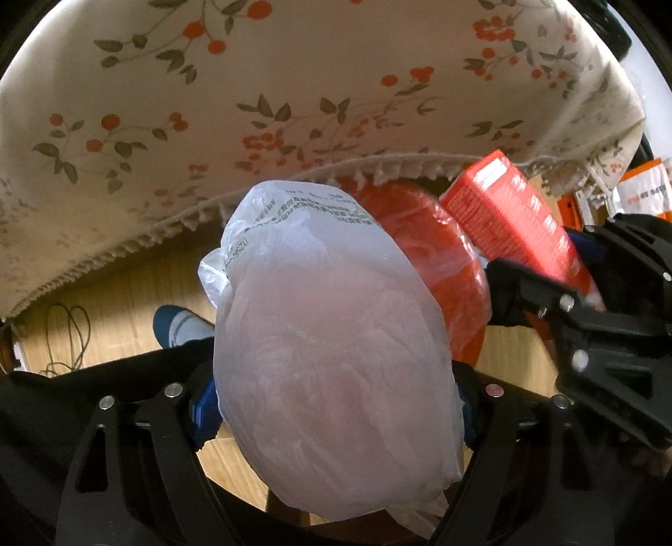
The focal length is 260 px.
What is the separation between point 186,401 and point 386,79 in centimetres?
18.4

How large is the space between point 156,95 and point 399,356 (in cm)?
15.4

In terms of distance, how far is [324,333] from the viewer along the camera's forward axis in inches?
2.58

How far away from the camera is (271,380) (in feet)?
0.200

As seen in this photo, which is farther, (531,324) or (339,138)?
(339,138)

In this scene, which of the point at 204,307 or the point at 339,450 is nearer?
the point at 339,450

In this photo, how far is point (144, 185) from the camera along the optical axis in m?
0.146

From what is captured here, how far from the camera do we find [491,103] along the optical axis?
136 mm

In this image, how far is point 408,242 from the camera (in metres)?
0.364

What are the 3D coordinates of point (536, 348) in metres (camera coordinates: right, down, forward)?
(0.642, 0.236, 0.609)

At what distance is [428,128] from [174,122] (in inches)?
7.08

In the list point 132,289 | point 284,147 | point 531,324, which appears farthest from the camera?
point 132,289

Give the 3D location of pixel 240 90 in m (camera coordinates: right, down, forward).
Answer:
(-0.049, -0.095, 0.103)

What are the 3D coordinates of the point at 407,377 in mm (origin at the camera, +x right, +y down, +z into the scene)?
(20, 29, 66)

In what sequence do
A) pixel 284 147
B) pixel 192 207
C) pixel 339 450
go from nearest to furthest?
1. pixel 339 450
2. pixel 284 147
3. pixel 192 207

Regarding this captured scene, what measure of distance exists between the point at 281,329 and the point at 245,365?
0.015 m

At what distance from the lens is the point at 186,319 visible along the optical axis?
44.4 cm

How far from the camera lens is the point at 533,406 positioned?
6.0cm

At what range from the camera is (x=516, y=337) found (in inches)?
23.62

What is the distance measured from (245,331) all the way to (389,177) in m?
0.228

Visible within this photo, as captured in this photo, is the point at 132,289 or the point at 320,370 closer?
the point at 320,370

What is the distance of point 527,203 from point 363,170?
0.161m

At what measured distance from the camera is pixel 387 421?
0.060 m
